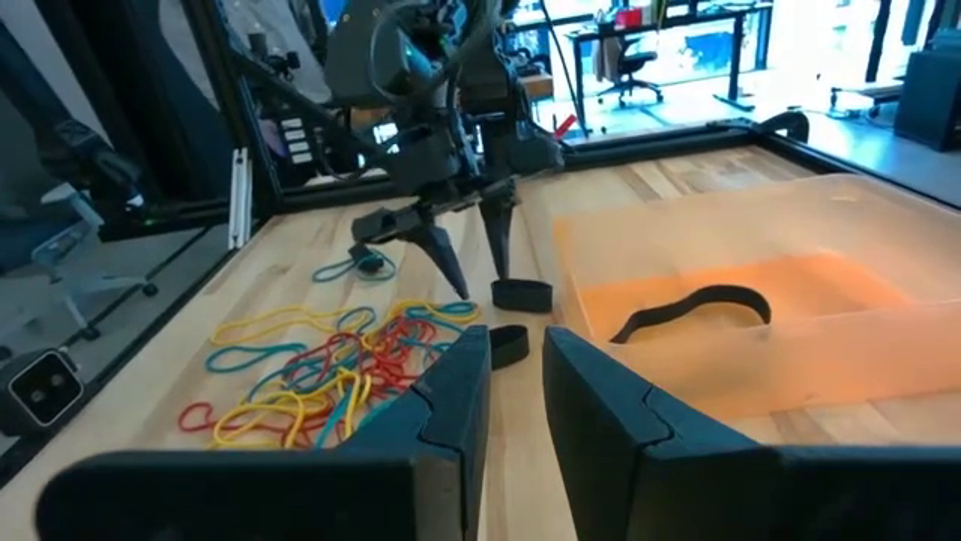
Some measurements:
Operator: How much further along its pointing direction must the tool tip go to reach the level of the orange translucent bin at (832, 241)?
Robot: roughly 29.6 centimetres
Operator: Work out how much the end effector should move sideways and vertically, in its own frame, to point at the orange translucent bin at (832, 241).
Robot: 28.7 centimetres to the right, 6.7 centimetres down
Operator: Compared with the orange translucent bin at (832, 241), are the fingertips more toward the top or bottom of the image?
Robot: bottom
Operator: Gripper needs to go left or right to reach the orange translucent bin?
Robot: right
